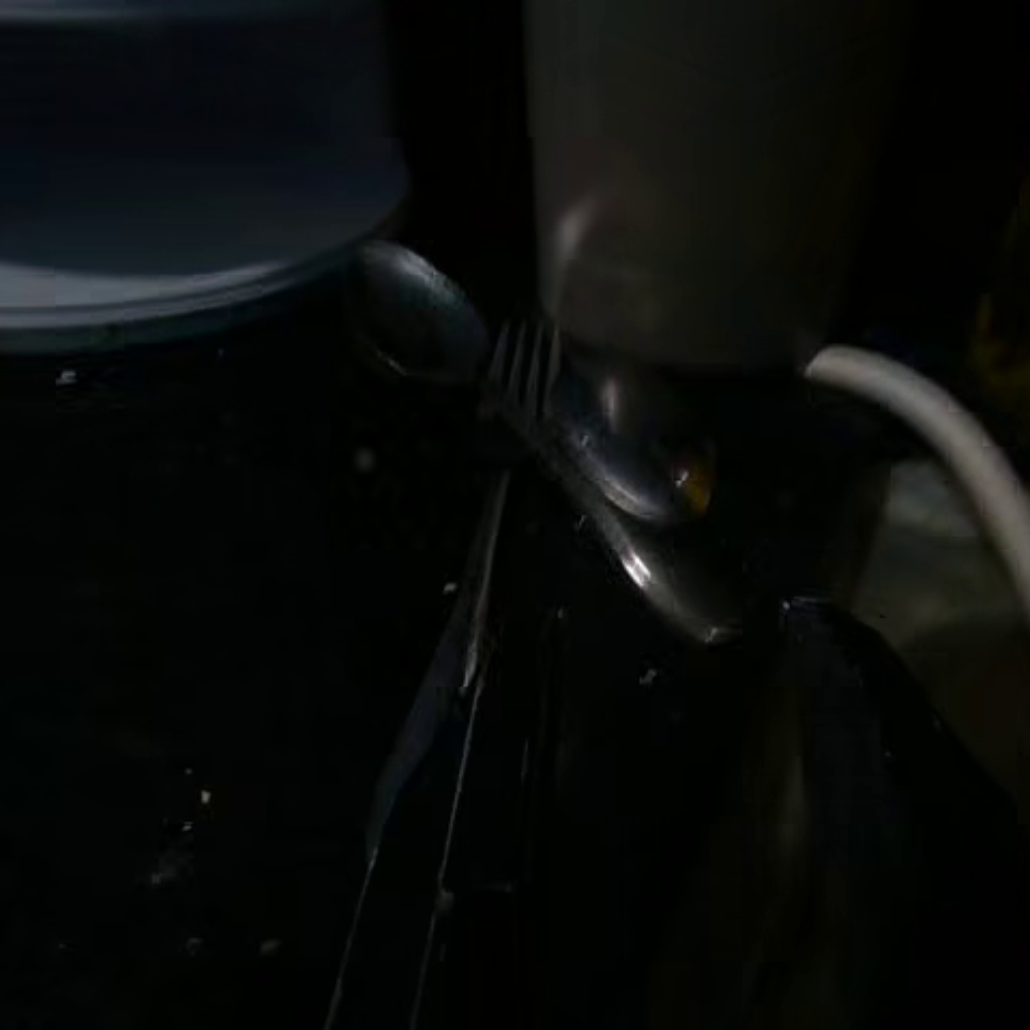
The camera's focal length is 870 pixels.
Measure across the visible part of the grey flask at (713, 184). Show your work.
Real size ≈ 10.6 cm
Edge pixels: (535, 184), (867, 184)
Size in pixels = 867 - 535 = 332 px
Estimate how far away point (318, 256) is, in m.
0.297
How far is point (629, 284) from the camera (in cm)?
27.0
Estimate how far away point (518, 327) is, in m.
0.292
